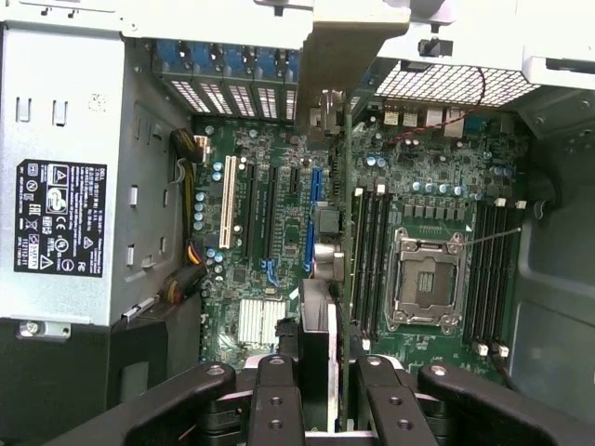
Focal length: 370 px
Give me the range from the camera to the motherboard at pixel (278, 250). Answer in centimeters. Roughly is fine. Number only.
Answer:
35
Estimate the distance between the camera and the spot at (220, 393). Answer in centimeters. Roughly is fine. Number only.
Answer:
10
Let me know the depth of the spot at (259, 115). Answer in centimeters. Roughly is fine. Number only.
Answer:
33
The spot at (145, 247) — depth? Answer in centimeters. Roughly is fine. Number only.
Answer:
26
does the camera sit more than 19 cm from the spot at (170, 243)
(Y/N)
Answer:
Y
